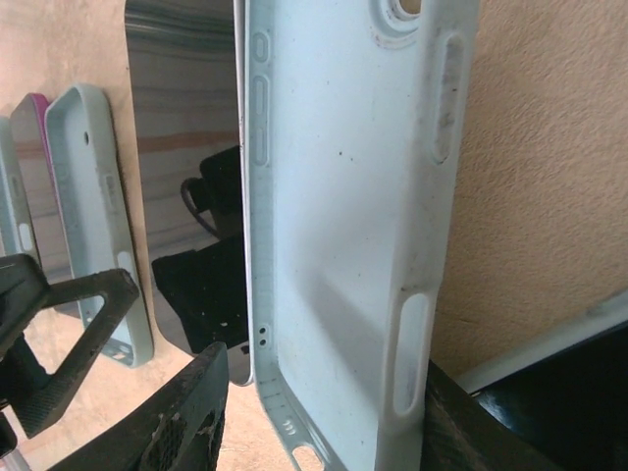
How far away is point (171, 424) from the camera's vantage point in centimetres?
6.7

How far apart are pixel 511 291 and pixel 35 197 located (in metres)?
0.33

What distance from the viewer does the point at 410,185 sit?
0.06m

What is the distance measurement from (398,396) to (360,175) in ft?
0.15

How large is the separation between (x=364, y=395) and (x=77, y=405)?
329 mm

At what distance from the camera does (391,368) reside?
72 millimetres

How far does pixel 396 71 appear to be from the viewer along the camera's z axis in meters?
0.07

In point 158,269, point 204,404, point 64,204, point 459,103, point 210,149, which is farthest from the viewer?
point 64,204

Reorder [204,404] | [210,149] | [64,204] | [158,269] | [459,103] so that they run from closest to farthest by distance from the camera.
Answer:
[459,103] → [204,404] → [210,149] → [158,269] → [64,204]

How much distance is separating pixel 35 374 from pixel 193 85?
0.461 feet

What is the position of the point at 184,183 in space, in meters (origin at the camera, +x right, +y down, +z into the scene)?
(-0.052, -0.021, 0.159)

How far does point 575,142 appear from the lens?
7.2 cm

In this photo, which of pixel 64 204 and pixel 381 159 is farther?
pixel 64 204

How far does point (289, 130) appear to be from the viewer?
110 millimetres

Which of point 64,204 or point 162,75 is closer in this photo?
point 162,75

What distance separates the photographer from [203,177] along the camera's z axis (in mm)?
150

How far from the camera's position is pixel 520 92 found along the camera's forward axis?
0.08m

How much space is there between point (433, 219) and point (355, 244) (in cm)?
2.8

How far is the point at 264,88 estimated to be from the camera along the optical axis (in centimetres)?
11.6

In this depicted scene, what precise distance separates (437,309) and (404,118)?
0.05 metres

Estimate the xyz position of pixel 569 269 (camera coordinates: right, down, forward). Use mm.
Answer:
(51, 7, 76)

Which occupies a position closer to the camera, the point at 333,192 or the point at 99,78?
the point at 333,192

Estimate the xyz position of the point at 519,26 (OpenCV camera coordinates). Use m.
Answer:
(0.041, -0.041, 0.075)
